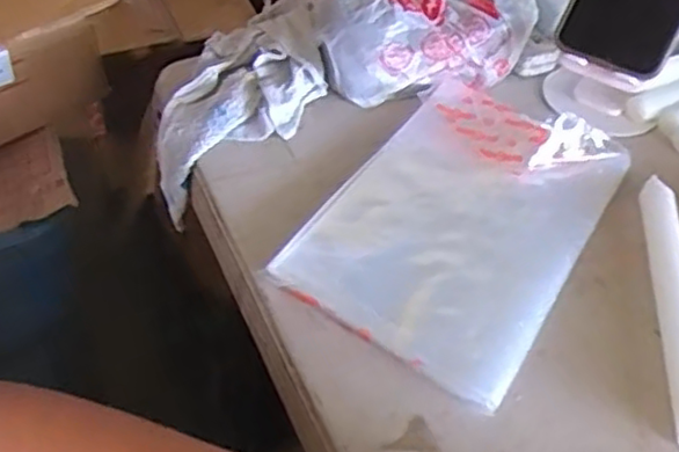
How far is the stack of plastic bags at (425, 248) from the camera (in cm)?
51.0
